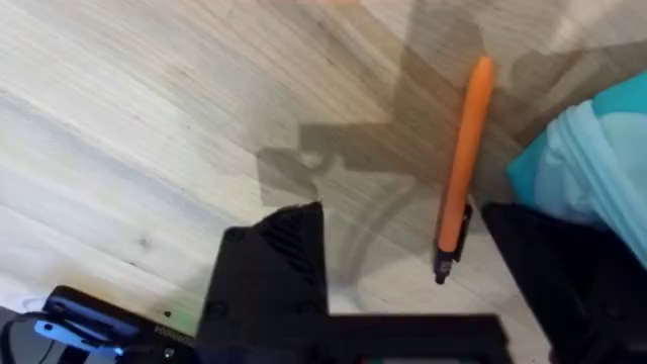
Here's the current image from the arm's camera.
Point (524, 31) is 0 inches above the table.
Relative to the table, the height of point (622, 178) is 2 inches.
